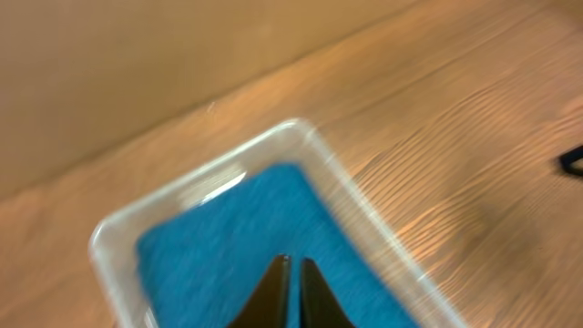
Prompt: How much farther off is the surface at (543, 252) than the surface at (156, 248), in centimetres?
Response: 13.1 centimeters, approximately.

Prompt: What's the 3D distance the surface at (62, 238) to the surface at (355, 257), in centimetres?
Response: 42.5 centimeters

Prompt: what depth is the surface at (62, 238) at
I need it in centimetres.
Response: Estimated at 43.4 centimeters.

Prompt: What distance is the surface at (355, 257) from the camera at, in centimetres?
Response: 32.3 centimeters or so.

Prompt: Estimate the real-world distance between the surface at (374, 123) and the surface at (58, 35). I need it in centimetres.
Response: Roughly 47.1 centimeters in a straight line.

